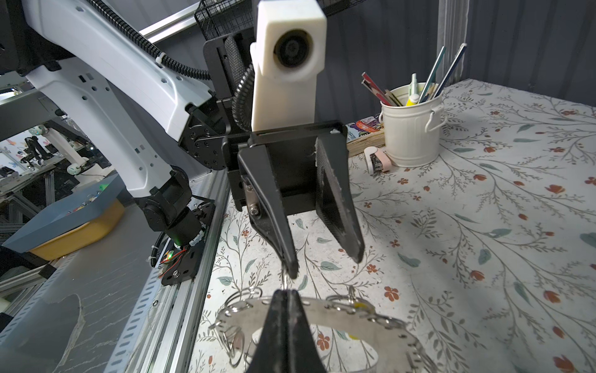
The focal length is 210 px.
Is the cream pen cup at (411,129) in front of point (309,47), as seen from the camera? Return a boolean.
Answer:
false
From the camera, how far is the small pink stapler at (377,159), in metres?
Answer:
0.416
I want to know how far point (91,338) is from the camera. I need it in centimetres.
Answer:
35.5
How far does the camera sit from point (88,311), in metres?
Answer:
0.408
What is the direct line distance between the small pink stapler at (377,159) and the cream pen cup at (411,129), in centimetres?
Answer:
8.1
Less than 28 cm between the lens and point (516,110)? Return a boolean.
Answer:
false
